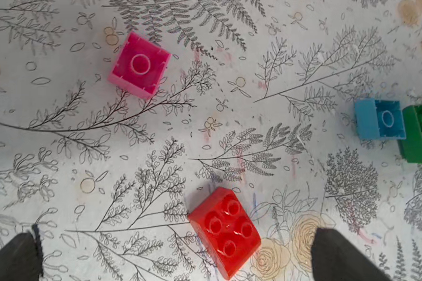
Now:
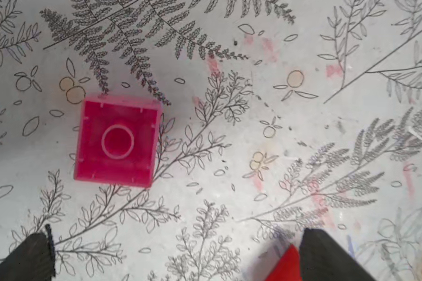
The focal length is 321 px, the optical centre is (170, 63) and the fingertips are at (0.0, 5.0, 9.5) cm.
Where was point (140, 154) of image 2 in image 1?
[151, 77]
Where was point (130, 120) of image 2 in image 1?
[151, 55]
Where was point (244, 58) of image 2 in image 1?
[215, 59]
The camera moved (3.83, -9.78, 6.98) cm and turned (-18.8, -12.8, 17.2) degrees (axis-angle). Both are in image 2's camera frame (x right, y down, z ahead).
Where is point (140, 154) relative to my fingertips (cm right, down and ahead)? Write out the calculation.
Match in image 1: (151, 77)
Lens distortion: small
Corrected for the turn = (151, 77) rotated by (18.8, 12.8, -17.2) degrees = (212, -36)
Disparity in y = -36 - 154 = -190 px
Pixels from centre = -36 - 63 = -99 px
Depth = (focal length * move down - pixels from centre * move ahead) / disparity = (321 * (-9.78) - (-99) * 6.98) / (-190) = (-3139.38 - (-691.02)) / (-190) = -2448.36 / (-190) = 12.9 cm
Right of the camera: about -1.2 cm
Down from the camera: about 3.4 cm
Offset = (right, down, depth) - fingertips = (-1.2, 3.4, 12.9) - (0.0, 5.0, 9.5) = (-1.2, -1.6, 3.4) cm
If I closed now, would that point be between the fingertips? no
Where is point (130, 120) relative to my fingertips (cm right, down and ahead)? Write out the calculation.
Match in image 1: (151, 55)
Lens distortion: small
Corrected for the turn = (151, 55) rotated by (18.8, 12.8, -17.2) degrees = (205, -59)
Disparity in y = -59 - 120 = -179 px
Pixels from centre = -59 - 63 = -122 px
Depth = (focal length * move down - pixels from centre * move ahead) / disparity = (321 * (-9.78) - (-122) * 6.98) / (-179) = (-3139.38 - (-851.56)) / (-179) = -2287.82 / (-179) = 12.8 cm
Right of the camera: about -1.6 cm
Down from the camera: about 2.1 cm
Offset = (right, down, depth) - fingertips = (-1.6, 2.1, 12.8) - (0.0, 5.0, 9.5) = (-1.6, -2.9, 3.3) cm
If I closed now, would that point be between the fingertips? no
